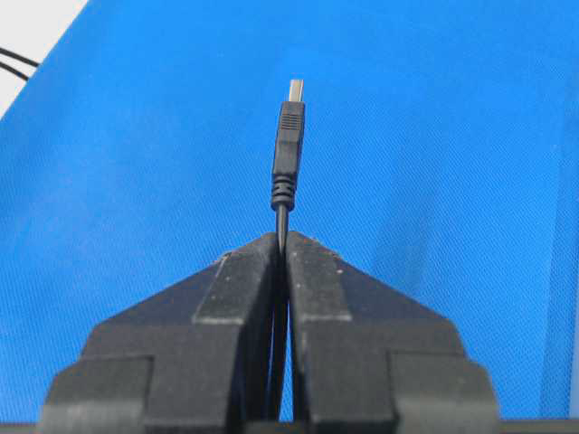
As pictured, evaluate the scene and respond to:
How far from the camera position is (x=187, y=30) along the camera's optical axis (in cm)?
29.6

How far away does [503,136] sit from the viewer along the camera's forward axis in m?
0.256

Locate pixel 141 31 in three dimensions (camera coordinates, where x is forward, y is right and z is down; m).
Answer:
(0.297, -0.073, -0.098)

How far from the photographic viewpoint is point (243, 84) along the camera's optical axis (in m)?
0.276

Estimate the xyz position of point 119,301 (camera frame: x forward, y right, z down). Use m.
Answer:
(0.222, -0.063, 0.029)

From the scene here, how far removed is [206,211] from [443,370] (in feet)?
0.588

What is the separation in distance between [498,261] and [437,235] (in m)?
0.025

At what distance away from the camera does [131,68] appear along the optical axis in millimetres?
284

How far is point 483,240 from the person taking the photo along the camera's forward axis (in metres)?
0.231

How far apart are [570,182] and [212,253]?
15.0 centimetres

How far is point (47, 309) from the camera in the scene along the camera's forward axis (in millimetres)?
220

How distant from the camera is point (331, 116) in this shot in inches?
10.43

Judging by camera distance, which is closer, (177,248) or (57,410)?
(57,410)

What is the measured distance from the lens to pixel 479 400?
6.7 cm

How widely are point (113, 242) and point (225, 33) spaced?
125 millimetres

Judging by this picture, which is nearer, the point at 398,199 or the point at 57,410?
the point at 57,410

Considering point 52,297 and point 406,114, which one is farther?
point 406,114
